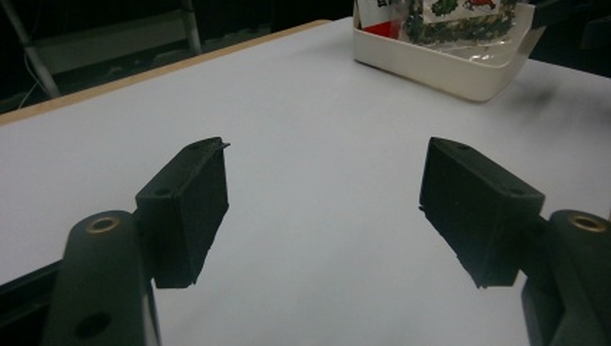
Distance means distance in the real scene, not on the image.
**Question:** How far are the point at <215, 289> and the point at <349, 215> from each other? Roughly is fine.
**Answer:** 11 cm

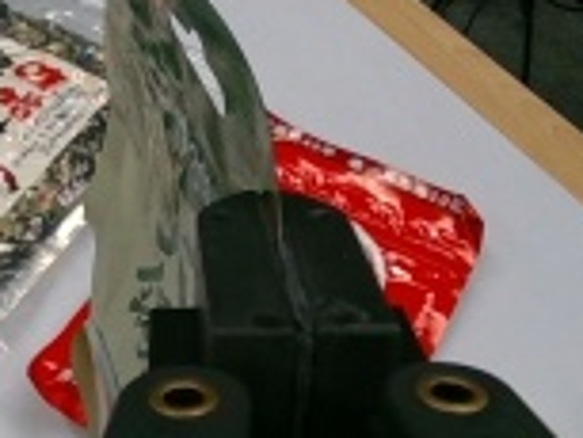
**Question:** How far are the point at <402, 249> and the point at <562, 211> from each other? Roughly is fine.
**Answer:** 12 cm

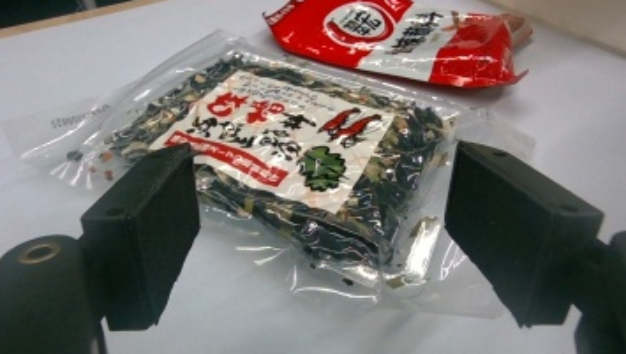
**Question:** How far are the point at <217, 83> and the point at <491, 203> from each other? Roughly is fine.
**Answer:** 22 cm

